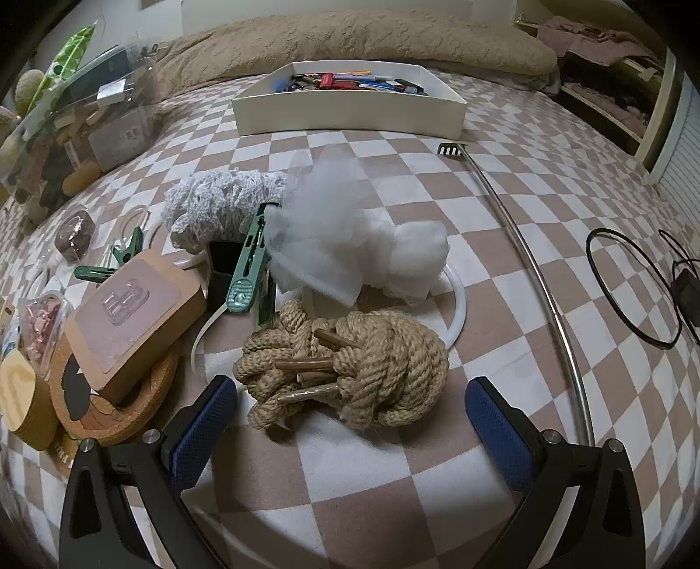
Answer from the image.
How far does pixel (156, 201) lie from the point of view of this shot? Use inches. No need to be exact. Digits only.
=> 7
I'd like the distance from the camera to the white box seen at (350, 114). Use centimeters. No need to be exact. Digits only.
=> 24
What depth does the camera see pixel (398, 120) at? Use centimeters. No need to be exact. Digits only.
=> 25
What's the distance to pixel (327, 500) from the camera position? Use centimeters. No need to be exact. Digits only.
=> 8
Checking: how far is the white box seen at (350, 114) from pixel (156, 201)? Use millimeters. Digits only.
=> 216
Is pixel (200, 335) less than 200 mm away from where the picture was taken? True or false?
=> True
